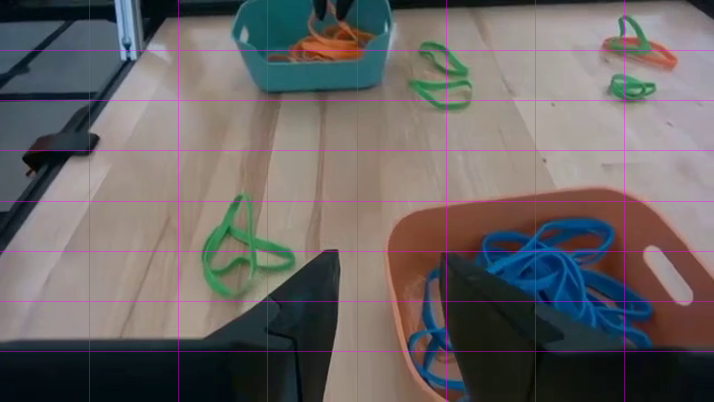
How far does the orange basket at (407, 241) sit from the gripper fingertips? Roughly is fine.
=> Approximately 4 in
